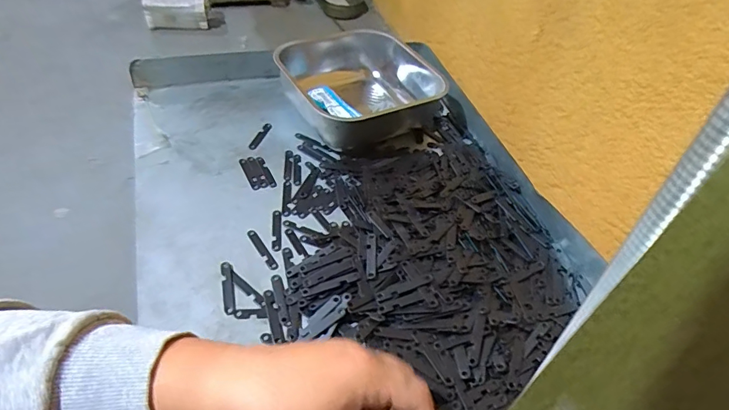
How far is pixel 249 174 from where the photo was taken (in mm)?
508

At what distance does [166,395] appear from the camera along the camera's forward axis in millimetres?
249

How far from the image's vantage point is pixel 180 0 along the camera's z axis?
2.025 metres

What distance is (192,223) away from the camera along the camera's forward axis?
0.456 m

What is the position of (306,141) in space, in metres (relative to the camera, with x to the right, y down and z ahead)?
(-0.069, -0.076, 0.555)

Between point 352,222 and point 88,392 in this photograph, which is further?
point 352,222

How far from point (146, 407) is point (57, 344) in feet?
0.203

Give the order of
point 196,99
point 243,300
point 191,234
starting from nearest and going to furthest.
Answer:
1. point 243,300
2. point 191,234
3. point 196,99

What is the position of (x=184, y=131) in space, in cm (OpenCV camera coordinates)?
(-20.9, -8.6, 54.5)

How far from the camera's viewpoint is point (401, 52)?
0.642m

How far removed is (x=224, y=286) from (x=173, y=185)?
143 millimetres

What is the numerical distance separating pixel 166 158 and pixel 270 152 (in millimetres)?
111

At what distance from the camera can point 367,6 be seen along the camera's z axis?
2.491m

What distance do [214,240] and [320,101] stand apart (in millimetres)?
245

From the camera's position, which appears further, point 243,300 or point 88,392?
point 243,300

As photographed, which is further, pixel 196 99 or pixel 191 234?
pixel 196 99

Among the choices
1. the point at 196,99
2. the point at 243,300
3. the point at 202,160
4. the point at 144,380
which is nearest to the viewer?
the point at 144,380

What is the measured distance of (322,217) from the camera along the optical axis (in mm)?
475

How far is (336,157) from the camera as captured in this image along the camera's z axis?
541mm

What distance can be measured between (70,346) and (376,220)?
271 millimetres

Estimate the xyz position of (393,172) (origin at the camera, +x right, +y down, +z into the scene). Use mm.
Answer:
(31, -36, 516)

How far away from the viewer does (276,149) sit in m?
0.536

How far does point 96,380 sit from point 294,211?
0.827 ft
